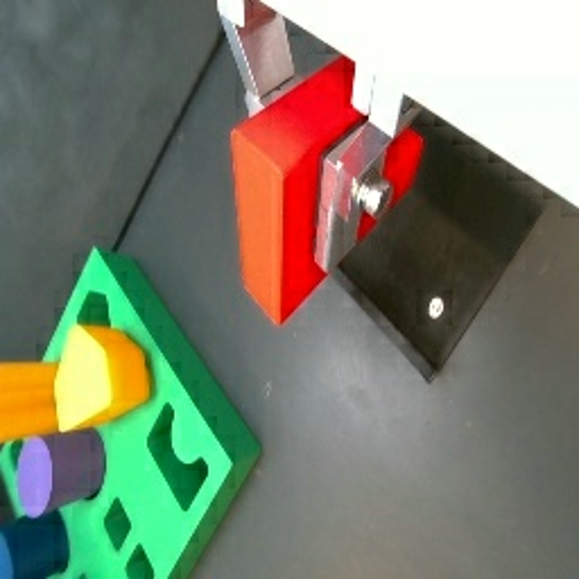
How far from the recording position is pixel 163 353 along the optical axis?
318 millimetres

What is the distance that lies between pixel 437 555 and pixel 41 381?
14.53 inches

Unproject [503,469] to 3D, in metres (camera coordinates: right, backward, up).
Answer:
(0.152, -0.242, -0.092)

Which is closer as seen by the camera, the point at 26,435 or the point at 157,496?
the point at 157,496

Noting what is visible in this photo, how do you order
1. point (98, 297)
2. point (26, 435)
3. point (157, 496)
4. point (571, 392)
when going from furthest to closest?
point (98, 297) → point (26, 435) → point (157, 496) → point (571, 392)

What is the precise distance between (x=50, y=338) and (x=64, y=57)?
0.805 feet

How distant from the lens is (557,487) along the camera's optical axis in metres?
0.23

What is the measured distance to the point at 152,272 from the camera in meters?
0.40

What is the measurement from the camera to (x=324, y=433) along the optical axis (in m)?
0.30

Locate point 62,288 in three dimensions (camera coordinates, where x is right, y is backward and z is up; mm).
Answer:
(-264, -421, 3)

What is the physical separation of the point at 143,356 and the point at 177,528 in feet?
0.37

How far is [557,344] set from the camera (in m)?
0.24

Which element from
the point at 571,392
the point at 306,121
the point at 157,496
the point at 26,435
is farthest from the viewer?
the point at 26,435

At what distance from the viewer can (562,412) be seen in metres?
0.23

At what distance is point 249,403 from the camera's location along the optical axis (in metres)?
0.33

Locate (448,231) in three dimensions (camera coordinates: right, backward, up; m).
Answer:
(0.125, -0.264, 0.034)

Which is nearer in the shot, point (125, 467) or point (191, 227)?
point (125, 467)

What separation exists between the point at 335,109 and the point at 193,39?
1.017 ft

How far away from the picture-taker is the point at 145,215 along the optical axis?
0.41 m

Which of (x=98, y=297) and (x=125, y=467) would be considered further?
(x=98, y=297)

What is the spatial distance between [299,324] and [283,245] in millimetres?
191

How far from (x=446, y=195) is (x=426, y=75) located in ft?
0.69

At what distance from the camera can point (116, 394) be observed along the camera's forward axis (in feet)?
0.90
